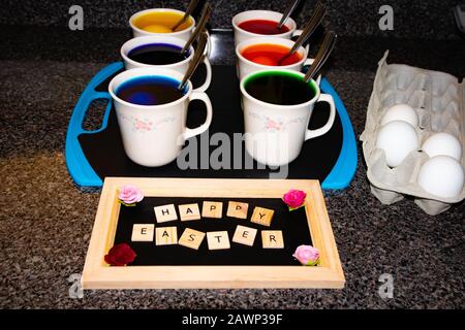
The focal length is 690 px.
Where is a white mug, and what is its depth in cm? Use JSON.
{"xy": [156, 121], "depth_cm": 69.6}
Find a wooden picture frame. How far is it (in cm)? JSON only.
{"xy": [212, 272], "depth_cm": 63.3}
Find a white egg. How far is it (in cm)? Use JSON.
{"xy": [397, 141], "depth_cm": 72.4}
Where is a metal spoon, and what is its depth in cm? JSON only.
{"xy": [195, 59], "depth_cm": 74.7}
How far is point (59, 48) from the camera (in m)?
0.939
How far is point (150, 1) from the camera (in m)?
0.967
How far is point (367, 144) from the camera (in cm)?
74.7
